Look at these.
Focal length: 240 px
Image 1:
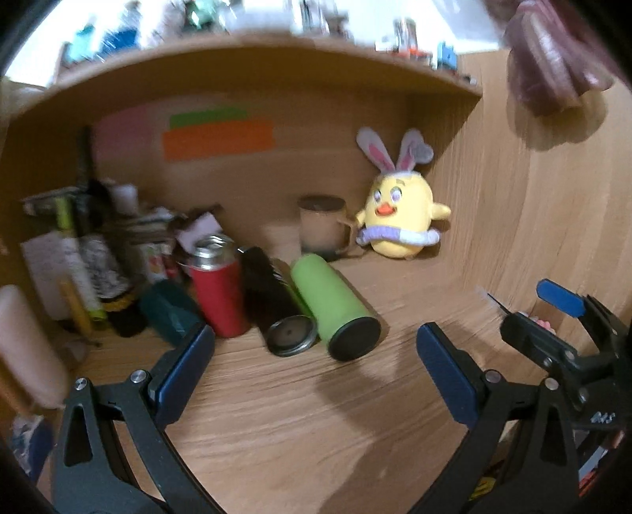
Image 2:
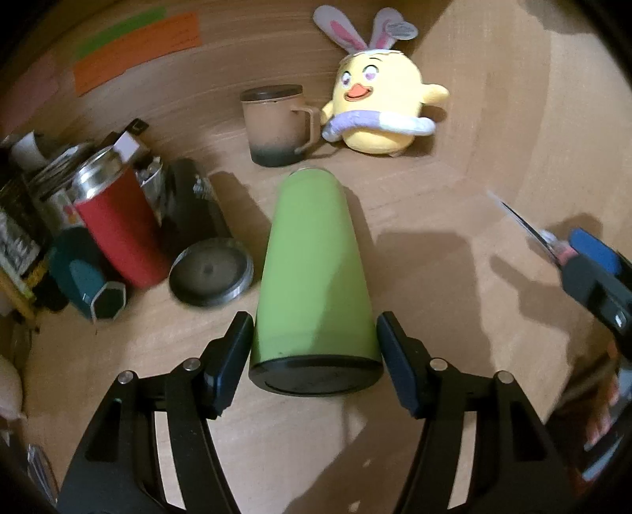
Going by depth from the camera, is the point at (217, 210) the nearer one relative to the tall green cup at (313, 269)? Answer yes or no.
no
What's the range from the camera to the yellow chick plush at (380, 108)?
About 271 mm from the camera.
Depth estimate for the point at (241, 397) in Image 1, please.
I'd estimate 216 mm.
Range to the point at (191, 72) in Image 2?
I'd say 242 mm.
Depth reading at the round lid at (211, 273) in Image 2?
I'd say 164 mm.
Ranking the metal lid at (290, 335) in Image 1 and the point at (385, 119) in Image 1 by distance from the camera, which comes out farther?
The point at (385, 119) in Image 1, it's more distant.
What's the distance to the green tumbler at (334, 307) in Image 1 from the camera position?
267 mm, roughly.
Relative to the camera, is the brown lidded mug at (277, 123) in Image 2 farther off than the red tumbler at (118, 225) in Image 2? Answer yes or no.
yes
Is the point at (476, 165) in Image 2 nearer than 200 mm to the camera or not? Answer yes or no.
no
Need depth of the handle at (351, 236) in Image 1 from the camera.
Roughly 428 mm.
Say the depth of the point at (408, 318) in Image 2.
I'd estimate 164 mm.
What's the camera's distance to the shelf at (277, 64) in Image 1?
237 mm or so.
